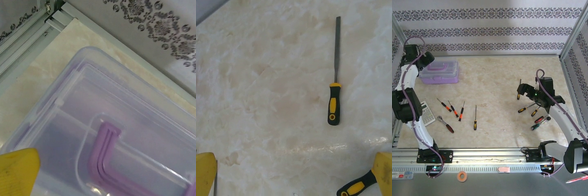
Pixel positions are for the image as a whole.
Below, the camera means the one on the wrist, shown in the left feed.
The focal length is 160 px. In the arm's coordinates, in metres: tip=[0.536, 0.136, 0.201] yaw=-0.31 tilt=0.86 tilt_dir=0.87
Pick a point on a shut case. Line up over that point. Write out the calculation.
Shut case: at (113, 102)
Spot straight below the gripper: (72, 154)
Offset right in the image ~ 0.063 m
Offset up in the image ~ 0.092 m
Image right, in the arm's axes = (cos(yaw), sin(yaw)) = (cos(-0.31), sin(-0.31)) = (0.952, -0.305)
Image up, in the arm's axes = (-sin(yaw), cos(yaw)) = (0.305, 0.952)
Move = offset right * image right + offset up * image up = 0.063 * (0.952, -0.305) + 0.092 * (0.305, 0.952) = (0.088, 0.068) m
Target = tip + move = (0.536, 0.136) + (0.088, 0.068) = (0.624, 0.204) m
Distance to move = sqrt(0.088**2 + 0.068**2) = 0.111 m
Lined up before the move (within 0.02 m)? 0.111 >= 0.02, so no
